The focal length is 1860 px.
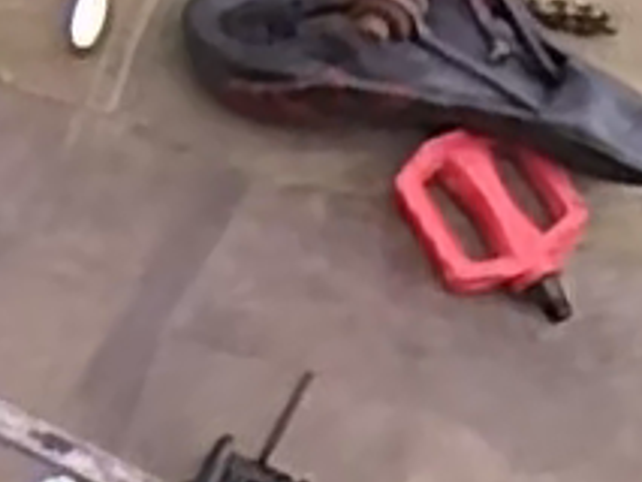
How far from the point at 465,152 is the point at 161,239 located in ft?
0.47

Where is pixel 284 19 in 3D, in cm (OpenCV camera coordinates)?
(-1.6, -10.0, 83.3)

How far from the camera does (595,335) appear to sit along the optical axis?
83.7 cm

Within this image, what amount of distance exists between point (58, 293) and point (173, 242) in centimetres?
5.7

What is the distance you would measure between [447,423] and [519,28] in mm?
181

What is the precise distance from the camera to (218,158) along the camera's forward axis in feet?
2.81

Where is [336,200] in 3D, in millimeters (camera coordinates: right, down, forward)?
(7, -19, 858)

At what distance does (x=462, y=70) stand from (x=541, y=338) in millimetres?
125

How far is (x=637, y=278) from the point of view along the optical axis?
0.85 meters

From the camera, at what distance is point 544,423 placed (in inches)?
32.61

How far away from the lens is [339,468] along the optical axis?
822mm

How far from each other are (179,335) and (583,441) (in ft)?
0.60

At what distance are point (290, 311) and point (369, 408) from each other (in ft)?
0.18

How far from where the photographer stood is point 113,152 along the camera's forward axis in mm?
858

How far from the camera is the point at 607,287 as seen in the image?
0.84 meters

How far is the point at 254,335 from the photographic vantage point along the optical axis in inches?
32.82

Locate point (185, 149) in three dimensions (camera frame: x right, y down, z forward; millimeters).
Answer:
(-63, -43, 860)

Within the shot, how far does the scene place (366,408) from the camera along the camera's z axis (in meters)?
0.83
